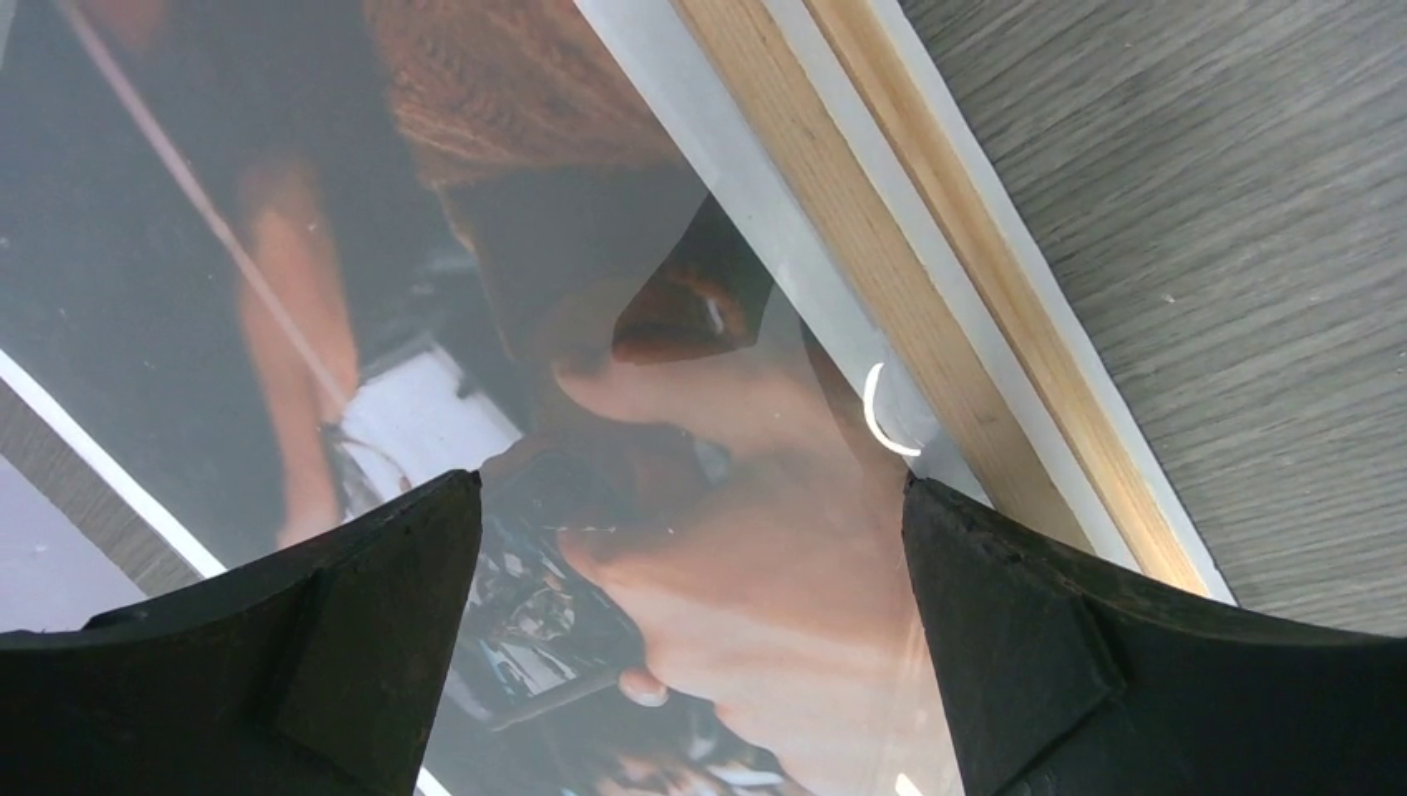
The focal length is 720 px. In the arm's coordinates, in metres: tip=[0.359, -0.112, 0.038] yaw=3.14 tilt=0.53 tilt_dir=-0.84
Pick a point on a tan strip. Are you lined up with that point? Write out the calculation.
Tan strip: at (1017, 471)
Spot straight below the gripper: (728, 435)
Gap right in the picture ≈ 0.062 m
Gap up in the picture ≈ 0.011 m, after correcting for the viewing angle (in raw pixels, the point is below the landing spot)
Picture right, in the arm's axes = (cos(yaw), sin(yaw)) = (cos(3.14), sin(3.14)) = (-1.000, 0.002)
Picture up, in the arm's axes = (-sin(yaw), cos(yaw)) = (-0.002, -1.000)
Move = gap right * picture right + gap up * picture up = 0.062 * (-1.000, 0.002) + 0.011 * (-0.002, -1.000) = (-0.062, -0.011) m
New position = tip + move = (0.359, -0.112) + (-0.062, -0.011) = (0.297, -0.123) m
Length of the move = sqrt((-0.062)^2 + (-0.011)^2) = 0.063 m
Lined up (within 0.02 m)? 0.063 >= 0.02, so no
